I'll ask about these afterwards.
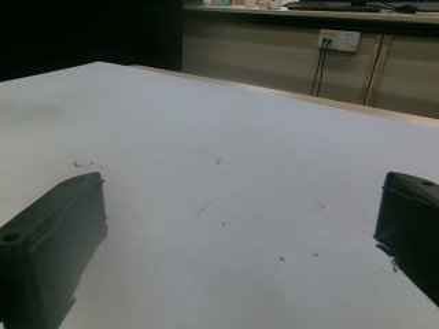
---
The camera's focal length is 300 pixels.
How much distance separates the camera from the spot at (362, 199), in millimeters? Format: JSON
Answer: {"answer_mm": 241}
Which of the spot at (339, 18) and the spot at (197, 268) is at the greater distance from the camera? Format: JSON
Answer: {"answer": "spot at (339, 18)"}
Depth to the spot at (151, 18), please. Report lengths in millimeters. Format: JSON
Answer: {"answer_mm": 1206}
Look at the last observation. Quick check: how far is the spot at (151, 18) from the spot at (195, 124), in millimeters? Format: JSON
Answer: {"answer_mm": 1032}
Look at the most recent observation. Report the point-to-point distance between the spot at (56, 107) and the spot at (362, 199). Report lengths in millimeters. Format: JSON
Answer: {"answer_mm": 392}
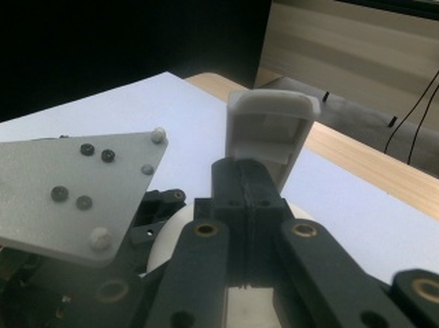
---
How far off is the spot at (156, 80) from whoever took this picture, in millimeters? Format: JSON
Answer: {"answer_mm": 504}
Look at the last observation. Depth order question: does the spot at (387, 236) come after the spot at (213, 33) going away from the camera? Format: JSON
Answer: {"answer": false}
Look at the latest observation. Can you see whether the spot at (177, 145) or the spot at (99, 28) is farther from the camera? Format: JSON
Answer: {"answer": "spot at (99, 28)"}
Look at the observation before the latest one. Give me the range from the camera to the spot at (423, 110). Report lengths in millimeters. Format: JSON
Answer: {"answer_mm": 1307}
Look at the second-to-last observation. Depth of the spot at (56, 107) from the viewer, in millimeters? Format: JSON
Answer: {"answer_mm": 405}
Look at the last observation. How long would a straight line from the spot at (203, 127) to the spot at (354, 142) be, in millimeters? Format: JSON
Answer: {"answer_mm": 215}
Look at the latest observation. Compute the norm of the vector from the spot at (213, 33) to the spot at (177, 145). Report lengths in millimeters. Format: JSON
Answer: {"answer_mm": 762}
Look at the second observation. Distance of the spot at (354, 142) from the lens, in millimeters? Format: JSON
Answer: {"answer_mm": 428}
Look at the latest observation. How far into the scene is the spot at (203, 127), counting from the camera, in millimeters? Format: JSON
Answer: {"answer_mm": 399}
